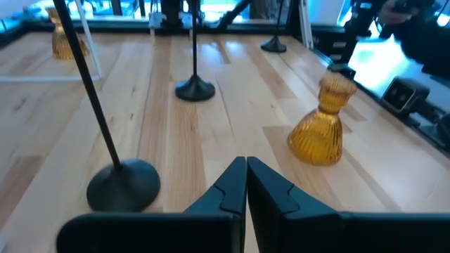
Up or down relative to the camera picture to get the arm pointing at the stand seen at 124,186? -> Down.
Align with the stand seen at 124,186: left or right? -> Left.
What direction, left or right, puts the gripper in line with the thin black stem seen at 103,125? -> Left.
Quick check: fingertips to the stand seen at 124,186, along the approach axis, how far? Round it. -> 9 centimetres.
How far ahead of the fingertips, in the direction they point, is the thin black stem seen at 103,125? Round it. -> 8 centimetres.
